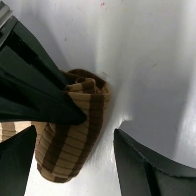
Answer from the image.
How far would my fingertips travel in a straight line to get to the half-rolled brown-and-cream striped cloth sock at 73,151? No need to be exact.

roughly 16 mm

